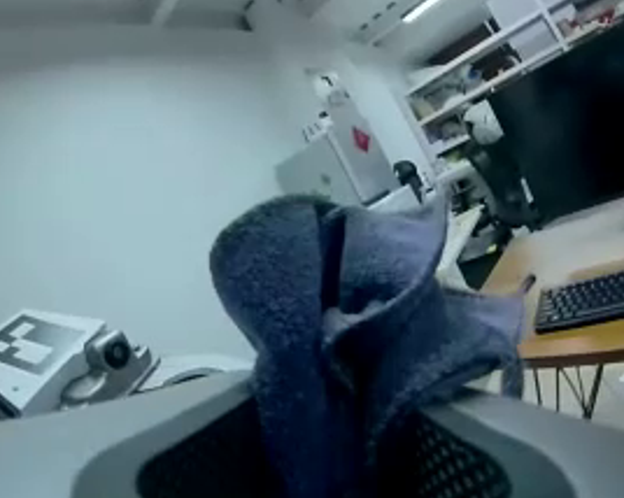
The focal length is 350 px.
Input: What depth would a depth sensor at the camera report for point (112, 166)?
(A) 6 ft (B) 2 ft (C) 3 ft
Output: A
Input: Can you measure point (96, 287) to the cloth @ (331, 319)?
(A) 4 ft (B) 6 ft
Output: B
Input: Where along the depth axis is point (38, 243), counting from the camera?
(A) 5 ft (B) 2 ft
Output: A
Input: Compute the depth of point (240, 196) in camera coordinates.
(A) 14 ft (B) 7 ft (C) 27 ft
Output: B
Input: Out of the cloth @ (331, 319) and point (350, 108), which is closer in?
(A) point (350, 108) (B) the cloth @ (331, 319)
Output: B
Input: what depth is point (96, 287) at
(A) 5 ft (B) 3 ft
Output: A
